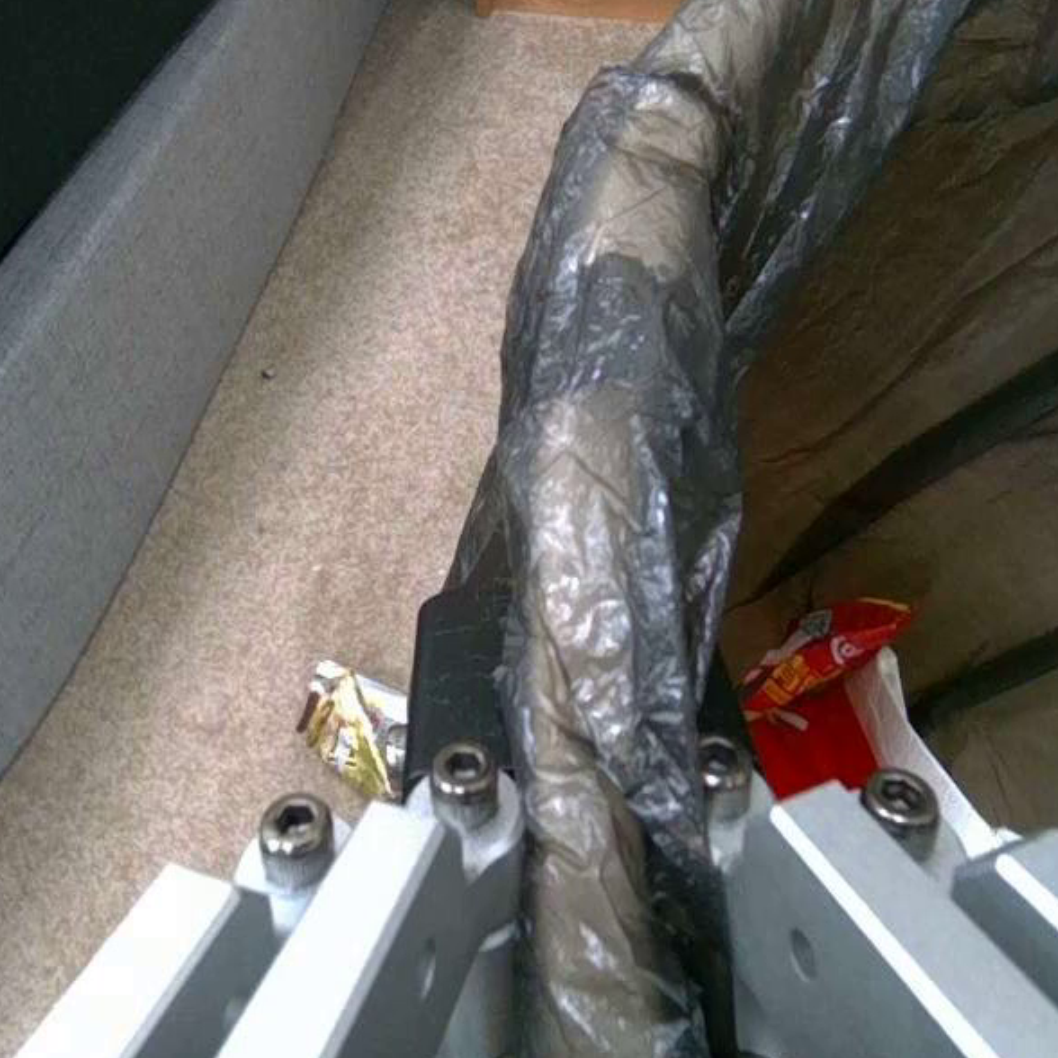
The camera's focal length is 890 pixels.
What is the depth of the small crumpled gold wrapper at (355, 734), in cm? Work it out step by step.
Real size ≈ 5.4 cm
Edges: (338, 773), (378, 685)
Size in the image = √((378 - 338)² + (773 - 685)²) = 97 px
Distance = focal length · real size / size in the image = 890 · 5.4 / 97 = 49.5 cm
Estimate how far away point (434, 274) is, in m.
0.747
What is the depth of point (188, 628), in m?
0.595
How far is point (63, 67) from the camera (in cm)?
53.0
